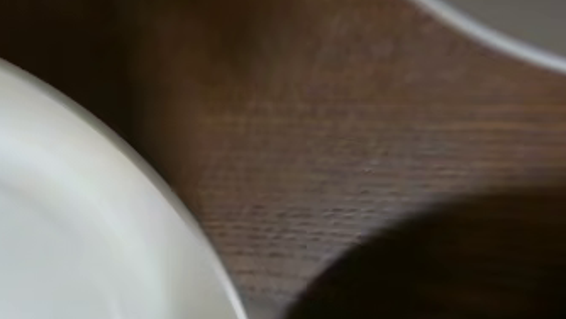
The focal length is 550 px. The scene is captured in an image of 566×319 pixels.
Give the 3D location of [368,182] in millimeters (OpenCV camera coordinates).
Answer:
(25, 7, 173)

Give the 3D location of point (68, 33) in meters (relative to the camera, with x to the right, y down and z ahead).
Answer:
(-0.062, -0.037, 0.153)

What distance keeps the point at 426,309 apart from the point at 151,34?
0.397ft

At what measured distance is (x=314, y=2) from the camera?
161 millimetres

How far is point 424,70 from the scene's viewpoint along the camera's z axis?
0.554 feet

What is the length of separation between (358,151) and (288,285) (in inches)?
1.85

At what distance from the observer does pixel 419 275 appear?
0.593 feet

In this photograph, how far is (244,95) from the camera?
163 mm

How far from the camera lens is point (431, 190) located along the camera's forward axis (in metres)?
0.176

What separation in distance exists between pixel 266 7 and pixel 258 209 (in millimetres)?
60

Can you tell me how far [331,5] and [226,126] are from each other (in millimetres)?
46

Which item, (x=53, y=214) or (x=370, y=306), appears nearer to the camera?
(x=53, y=214)

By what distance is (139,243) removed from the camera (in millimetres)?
160

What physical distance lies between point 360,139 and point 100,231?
0.083 metres

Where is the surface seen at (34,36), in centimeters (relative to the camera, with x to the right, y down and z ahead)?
(-7.2, -3.6, 15.2)

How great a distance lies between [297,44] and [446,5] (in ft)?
0.173

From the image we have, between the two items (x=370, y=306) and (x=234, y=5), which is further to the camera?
(x=370, y=306)

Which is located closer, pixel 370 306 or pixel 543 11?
pixel 543 11

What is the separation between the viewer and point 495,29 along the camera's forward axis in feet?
0.415

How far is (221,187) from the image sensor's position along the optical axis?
0.167 meters

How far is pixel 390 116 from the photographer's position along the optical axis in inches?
6.70
